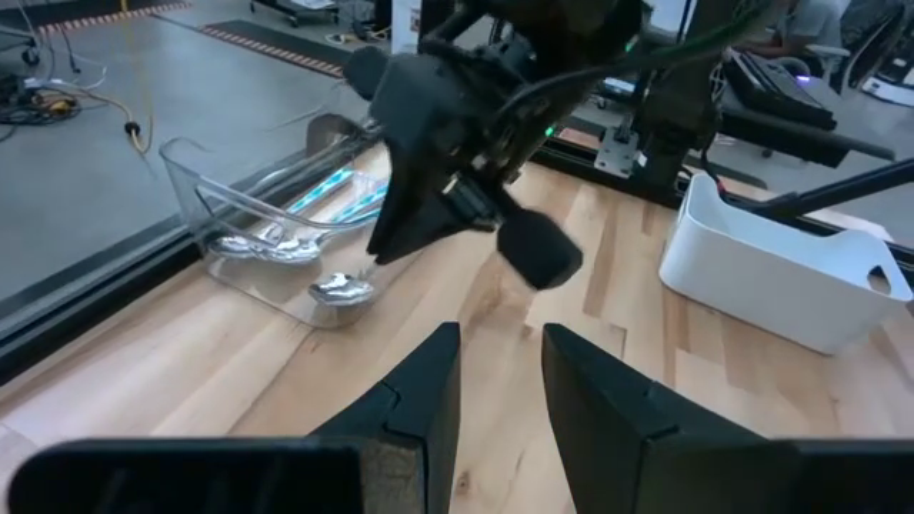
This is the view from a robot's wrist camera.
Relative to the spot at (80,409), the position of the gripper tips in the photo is higher.
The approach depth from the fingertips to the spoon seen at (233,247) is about 10.6 in.
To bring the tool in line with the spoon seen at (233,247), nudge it left.
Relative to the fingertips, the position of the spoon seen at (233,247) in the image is higher.
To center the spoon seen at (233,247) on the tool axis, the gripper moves 8.0 in left and 2.6 in down.
